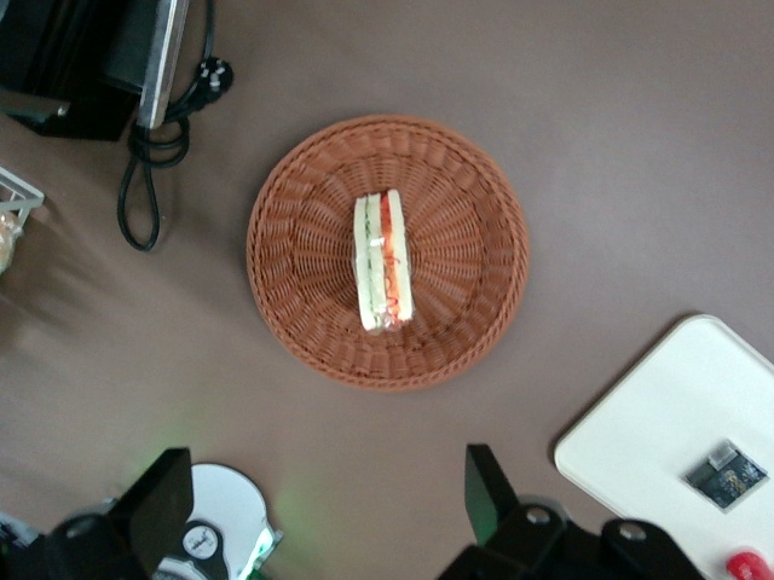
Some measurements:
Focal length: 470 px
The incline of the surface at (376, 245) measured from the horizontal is 43 degrees.
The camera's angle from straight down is 15 degrees.
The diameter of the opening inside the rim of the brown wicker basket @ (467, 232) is 10.8 in.
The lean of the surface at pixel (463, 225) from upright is 84 degrees.
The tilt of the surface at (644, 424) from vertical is 89 degrees.
